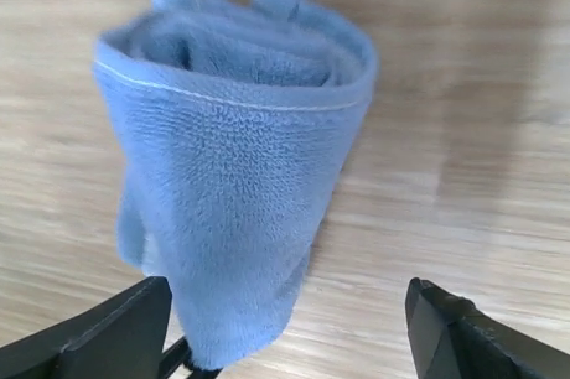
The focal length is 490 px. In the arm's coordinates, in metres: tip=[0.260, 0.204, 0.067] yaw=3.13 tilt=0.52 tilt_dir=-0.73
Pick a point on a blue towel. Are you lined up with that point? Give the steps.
Blue towel: at (238, 103)
Going straight down, the gripper lands at: (309, 255)
Offset right in the image ≈ -0.010 m
Offset up in the image ≈ 0.057 m
Image right, in the arm's axes = (cos(yaw), sin(yaw)) = (cos(3.13), sin(3.13)) = (-1.000, 0.012)
Image up, in the arm's axes = (-sin(yaw), cos(yaw)) = (-0.012, -1.000)
Move = offset right × image right + offset up × image up = -0.010 × (-1.000, 0.012) + 0.057 × (-0.012, -1.000) = (0.009, -0.057) m
New position = tip + move = (0.260, 0.204) + (0.009, -0.057) = (0.269, 0.147) m
Length of the move = √(0.009² + (-0.057)²) = 0.058 m
Lined up (within 0.02 m)? 0.058 ≥ 0.02, so no
